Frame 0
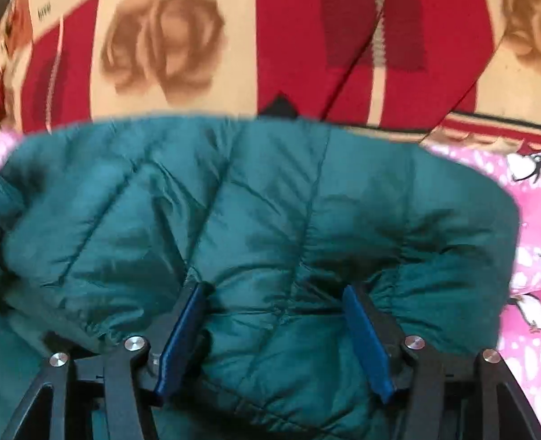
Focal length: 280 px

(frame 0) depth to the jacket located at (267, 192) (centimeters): 13
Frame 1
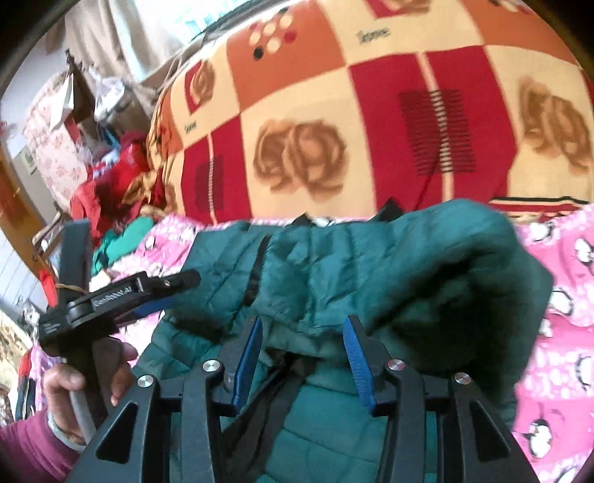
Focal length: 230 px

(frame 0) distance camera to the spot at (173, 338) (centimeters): 8
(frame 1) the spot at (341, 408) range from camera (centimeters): 16
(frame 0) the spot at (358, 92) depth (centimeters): 24
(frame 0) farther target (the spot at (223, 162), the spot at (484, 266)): spot at (223, 162)
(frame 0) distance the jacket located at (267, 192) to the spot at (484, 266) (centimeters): 11
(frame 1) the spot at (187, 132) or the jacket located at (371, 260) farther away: spot at (187, 132)
